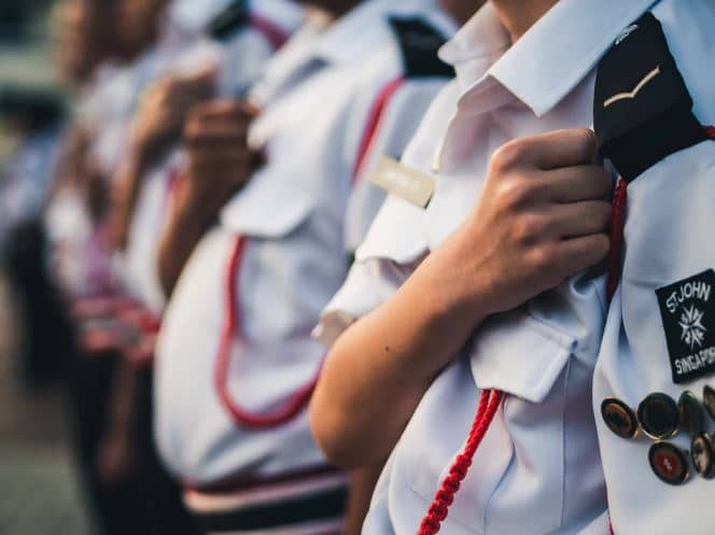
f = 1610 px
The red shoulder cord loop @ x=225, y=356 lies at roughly 1.57 metres from the camera.
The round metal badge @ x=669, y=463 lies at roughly 0.94 metres from the camera.
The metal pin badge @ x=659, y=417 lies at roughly 0.94 metres from the camera.
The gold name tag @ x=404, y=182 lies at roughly 1.21 metres from the camera.
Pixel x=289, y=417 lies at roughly 1.54 metres from the camera.
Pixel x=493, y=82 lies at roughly 1.07 metres from the camera.
